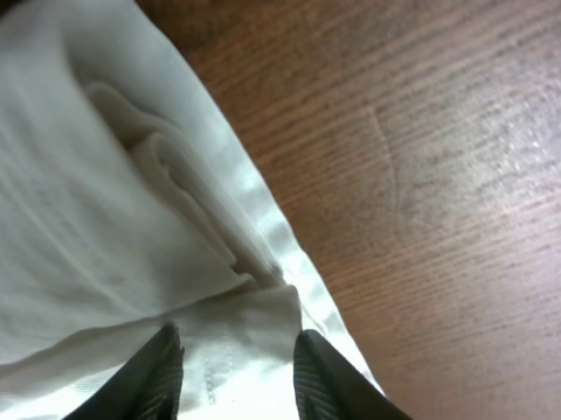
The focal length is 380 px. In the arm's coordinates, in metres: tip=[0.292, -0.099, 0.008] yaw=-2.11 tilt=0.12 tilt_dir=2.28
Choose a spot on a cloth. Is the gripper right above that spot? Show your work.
Cloth: pixel (73, 211)
Going straight down, the gripper lands at: (236, 344)
Offset right in the image ≈ -0.031 m
Offset up in the image ≈ 0.042 m
Image right, in the arm's axes = (cos(yaw), sin(yaw)) = (cos(-2.11), sin(-2.11)) = (-0.513, -0.858)
Image up, in the arm's axes = (-sin(yaw), cos(yaw)) = (0.858, -0.513)
Move = offset right × image right + offset up × image up = -0.031 × (-0.513, -0.858) + 0.042 × (0.858, -0.513) = (0.052, 0.005) m
Target = tip + move = (0.292, -0.099) + (0.052, 0.005) = (0.344, -0.094) m
Distance to move = √(0.052² + 0.005²) = 0.052 m
Lined up (within 0.02 m)? 0.052 ≥ 0.02, so no
